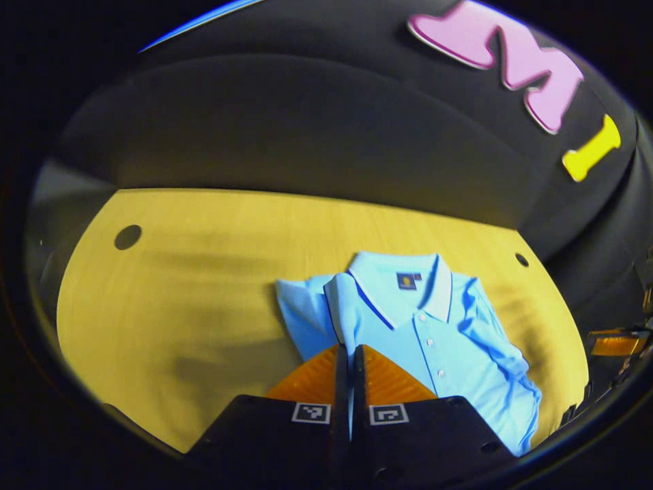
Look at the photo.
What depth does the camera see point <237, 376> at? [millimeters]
about 160 millimeters
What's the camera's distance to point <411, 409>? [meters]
about 0.055 meters
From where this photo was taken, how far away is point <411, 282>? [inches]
about 11.2 inches
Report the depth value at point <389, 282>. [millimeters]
about 276 millimeters
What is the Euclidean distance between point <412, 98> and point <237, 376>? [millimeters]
about 371 millimeters
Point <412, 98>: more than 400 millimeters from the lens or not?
no
